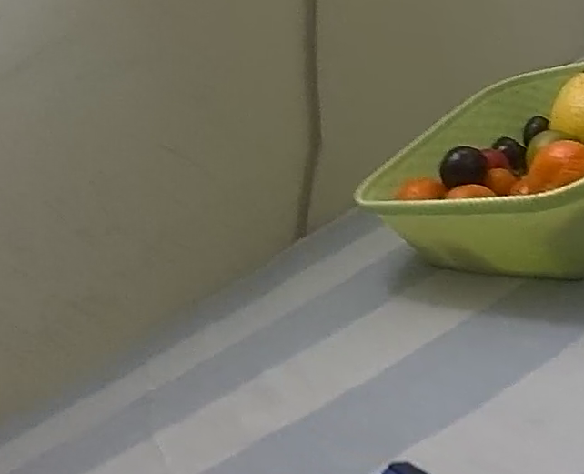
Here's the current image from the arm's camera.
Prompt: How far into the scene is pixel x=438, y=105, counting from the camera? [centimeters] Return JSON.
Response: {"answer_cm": 58.5}

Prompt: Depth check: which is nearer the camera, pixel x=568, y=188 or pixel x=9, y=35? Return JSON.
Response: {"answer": "pixel x=568, y=188"}

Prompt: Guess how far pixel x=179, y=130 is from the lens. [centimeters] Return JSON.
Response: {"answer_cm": 53.1}

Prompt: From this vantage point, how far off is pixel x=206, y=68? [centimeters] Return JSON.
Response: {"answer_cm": 52.6}

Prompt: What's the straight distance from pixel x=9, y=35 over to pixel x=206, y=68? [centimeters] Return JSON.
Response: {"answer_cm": 15.7}

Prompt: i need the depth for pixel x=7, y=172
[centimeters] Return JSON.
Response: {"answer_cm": 49.9}

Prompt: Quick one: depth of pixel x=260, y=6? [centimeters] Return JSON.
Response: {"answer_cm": 52.7}

